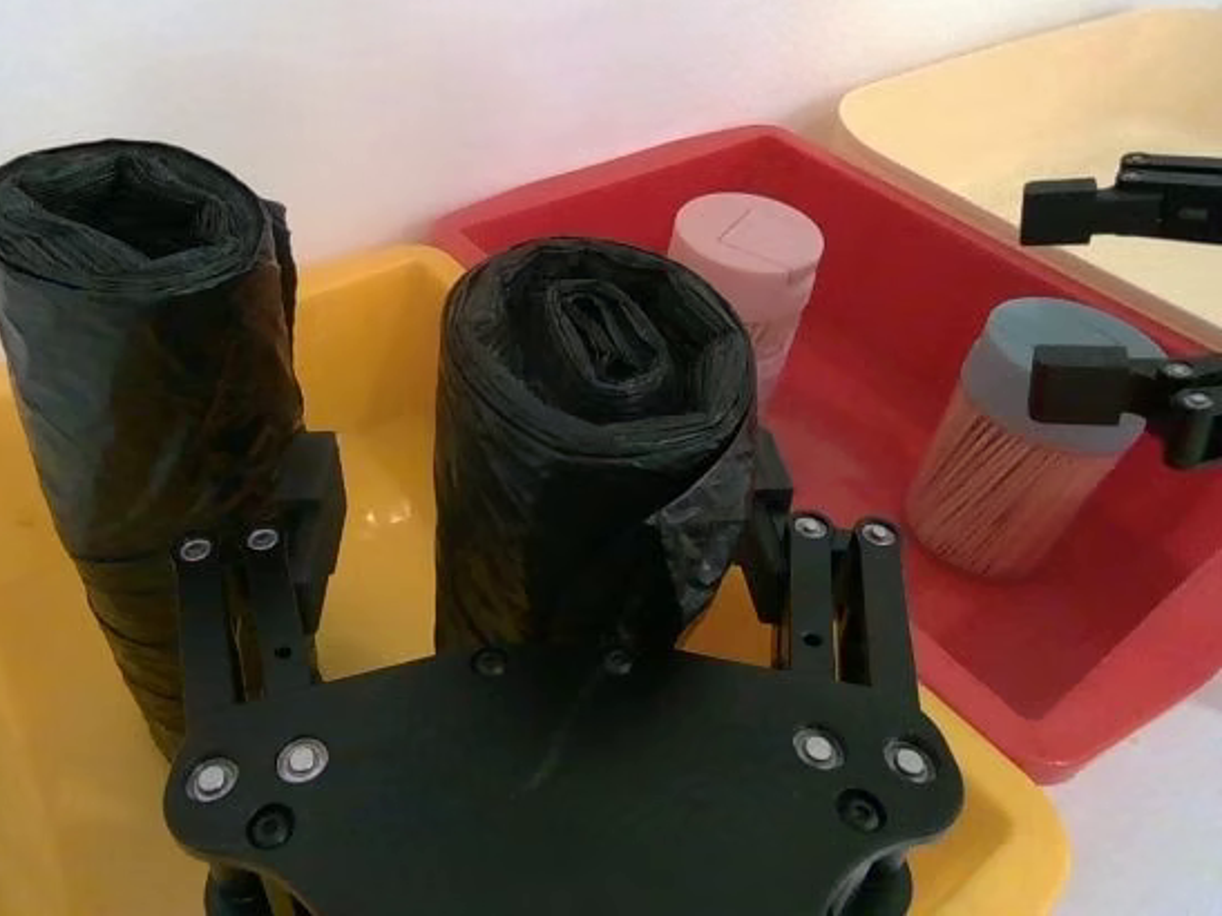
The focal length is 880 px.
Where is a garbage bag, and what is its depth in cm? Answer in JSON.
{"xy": [137, 269], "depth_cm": 13.4}
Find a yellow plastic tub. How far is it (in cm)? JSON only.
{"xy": [27, 769], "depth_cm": 23.6}
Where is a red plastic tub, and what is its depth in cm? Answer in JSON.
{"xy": [1060, 660], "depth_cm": 27.7}
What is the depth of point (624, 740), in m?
0.111
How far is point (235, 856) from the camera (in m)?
0.098
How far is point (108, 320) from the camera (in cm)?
13.1
